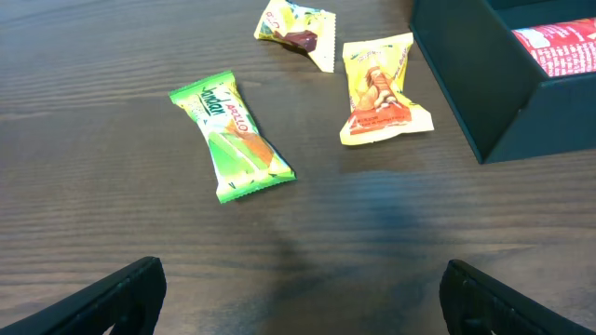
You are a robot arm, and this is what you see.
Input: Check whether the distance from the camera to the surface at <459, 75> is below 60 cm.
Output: yes
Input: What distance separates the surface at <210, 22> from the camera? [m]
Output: 0.369 m
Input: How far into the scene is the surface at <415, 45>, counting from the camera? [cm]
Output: 30.1 cm
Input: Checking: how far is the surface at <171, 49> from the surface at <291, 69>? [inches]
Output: 6.0 in
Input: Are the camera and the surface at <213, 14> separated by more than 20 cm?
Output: yes
